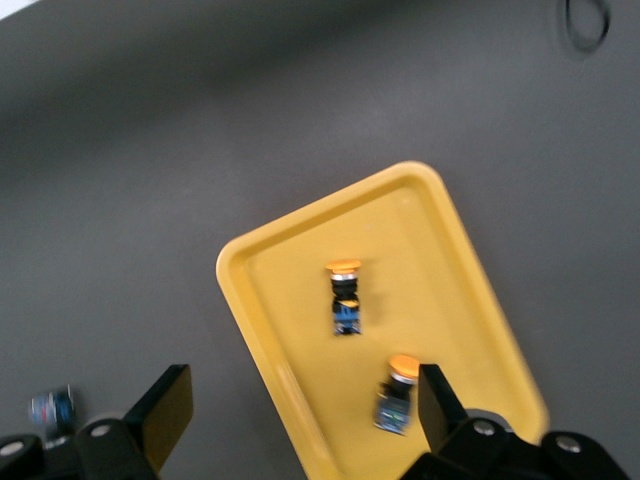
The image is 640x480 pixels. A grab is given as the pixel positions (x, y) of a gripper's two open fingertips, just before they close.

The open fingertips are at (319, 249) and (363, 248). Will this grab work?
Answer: No

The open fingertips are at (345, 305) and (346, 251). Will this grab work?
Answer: No

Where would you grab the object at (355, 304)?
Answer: [[324, 296], [368, 292]]

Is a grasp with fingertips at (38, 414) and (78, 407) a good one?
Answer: Yes

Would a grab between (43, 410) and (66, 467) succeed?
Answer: No

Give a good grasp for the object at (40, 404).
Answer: [[44, 383], [67, 440]]

